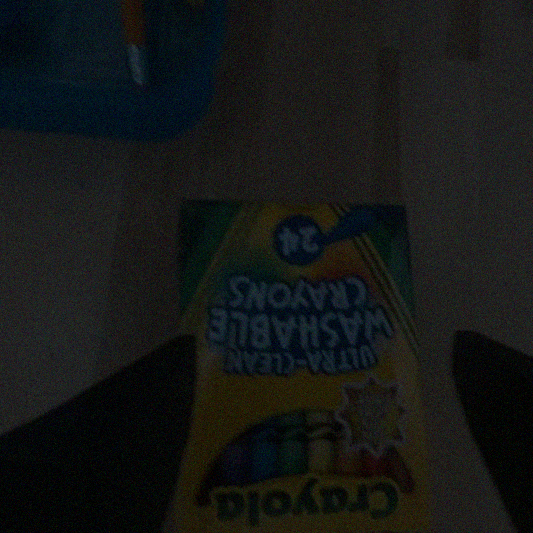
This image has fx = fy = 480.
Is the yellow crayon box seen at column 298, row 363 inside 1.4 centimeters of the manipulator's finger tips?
no
